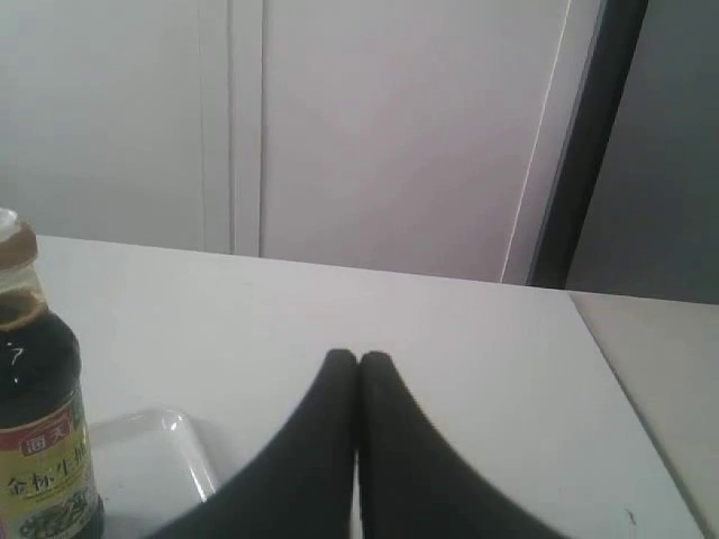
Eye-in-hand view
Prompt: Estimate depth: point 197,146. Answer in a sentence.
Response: It's roughly 119.3 centimetres from the lens.

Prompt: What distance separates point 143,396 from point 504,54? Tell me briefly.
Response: About 87.4 centimetres, straight-line.

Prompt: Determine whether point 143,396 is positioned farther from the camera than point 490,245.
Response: Nope

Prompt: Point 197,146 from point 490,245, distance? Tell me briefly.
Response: Just about 67.0 centimetres.

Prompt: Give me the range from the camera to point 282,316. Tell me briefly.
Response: Depth: 63.1 centimetres.

